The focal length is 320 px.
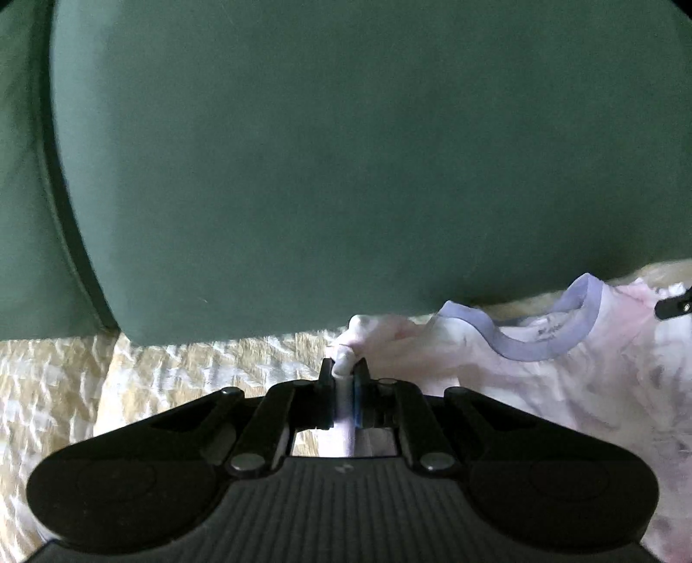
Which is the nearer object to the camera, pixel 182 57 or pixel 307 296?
pixel 182 57

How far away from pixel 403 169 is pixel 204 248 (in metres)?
0.128

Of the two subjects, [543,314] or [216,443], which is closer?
[216,443]

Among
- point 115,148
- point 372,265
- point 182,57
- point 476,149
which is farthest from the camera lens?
point 372,265

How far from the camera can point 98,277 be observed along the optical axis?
187 mm

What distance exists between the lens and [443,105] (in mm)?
149

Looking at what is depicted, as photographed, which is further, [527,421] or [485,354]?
[485,354]

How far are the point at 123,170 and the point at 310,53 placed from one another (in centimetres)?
12.0

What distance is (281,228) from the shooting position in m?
0.187

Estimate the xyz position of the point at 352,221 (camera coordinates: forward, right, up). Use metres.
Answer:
(0.191, 0.003, 0.039)

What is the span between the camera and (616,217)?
0.724 feet

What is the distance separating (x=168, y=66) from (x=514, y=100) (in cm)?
18.8

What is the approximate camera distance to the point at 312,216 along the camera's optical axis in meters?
0.185

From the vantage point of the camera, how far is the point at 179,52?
108mm

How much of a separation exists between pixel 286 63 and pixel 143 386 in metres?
0.235

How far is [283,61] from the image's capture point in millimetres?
123

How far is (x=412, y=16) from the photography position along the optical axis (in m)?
0.114

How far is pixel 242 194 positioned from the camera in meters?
0.169

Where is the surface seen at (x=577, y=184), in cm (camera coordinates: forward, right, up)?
(19.2, 17.6, 7.8)

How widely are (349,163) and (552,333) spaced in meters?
0.201

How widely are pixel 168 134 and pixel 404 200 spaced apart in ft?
0.456

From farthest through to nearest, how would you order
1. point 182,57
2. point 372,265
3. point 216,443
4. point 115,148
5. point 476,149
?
point 372,265
point 476,149
point 115,148
point 182,57
point 216,443

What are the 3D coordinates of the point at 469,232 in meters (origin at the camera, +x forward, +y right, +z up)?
(0.209, 0.084, 0.037)
